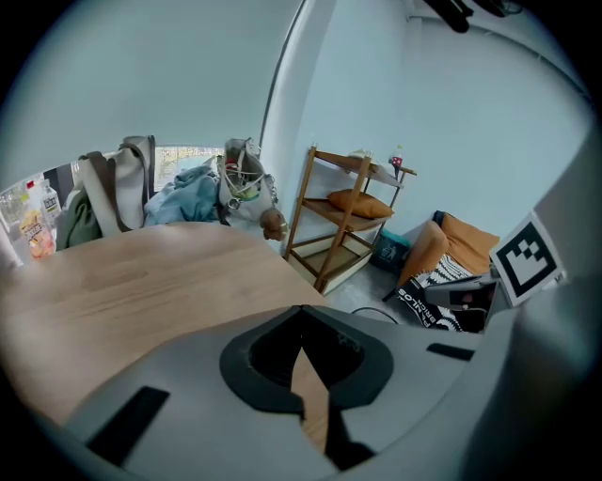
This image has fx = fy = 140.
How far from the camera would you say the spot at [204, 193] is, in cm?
Looks like 37.9 centimetres.
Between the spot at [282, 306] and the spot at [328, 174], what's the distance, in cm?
About 72.9 centimetres apart.
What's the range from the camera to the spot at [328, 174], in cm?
Its depth is about 72.4 centimetres.
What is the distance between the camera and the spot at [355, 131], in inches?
24.8 inches or so.
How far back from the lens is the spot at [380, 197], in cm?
Depth: 117.1 centimetres.
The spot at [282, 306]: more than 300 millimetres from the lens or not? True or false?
false
